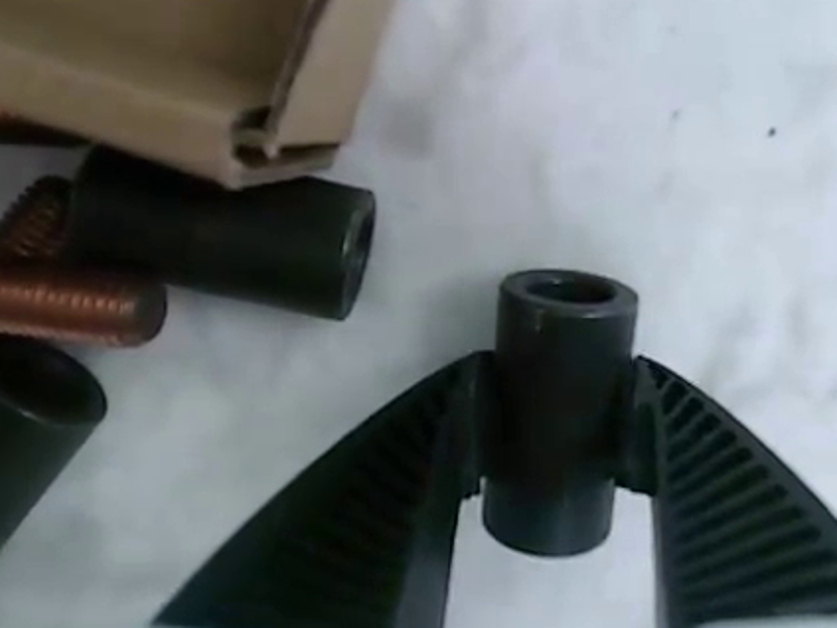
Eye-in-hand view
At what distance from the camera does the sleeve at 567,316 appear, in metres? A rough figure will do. Depth: 0.11 metres.
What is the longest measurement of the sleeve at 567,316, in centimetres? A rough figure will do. Looks like 4 centimetres.
